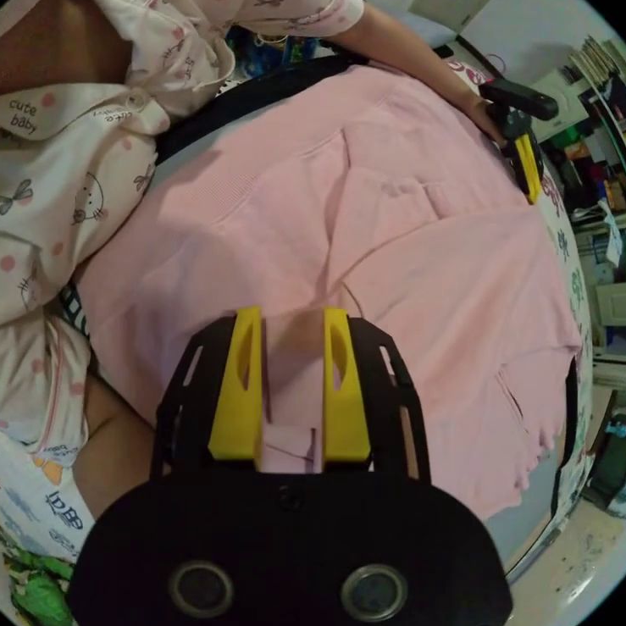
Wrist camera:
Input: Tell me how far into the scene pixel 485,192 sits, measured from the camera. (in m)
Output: 0.308 m
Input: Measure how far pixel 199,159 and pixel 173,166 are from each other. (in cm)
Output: 3.3 cm
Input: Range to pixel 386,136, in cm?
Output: 26.5 cm
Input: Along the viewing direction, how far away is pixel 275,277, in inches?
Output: 9.1 in
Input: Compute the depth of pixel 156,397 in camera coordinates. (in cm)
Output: 21.2 cm
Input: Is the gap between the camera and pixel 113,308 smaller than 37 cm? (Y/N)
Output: Y
